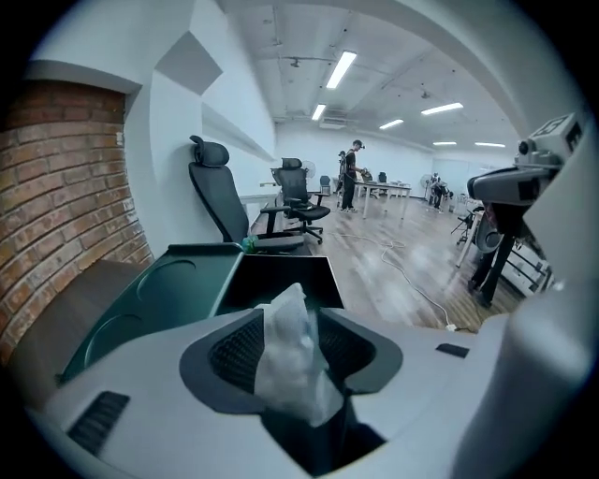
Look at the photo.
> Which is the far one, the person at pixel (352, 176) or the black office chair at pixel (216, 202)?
The person, I'd say.
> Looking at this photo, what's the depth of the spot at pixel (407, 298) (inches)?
Estimated at 40.9 in.
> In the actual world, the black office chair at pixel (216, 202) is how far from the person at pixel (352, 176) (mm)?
Around 3288 mm, point to point.
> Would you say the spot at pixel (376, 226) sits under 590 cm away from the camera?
Yes.
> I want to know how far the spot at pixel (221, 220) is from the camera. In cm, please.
64.6 cm or so.
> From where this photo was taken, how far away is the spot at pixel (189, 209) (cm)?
Somewhere near 63.2 cm.
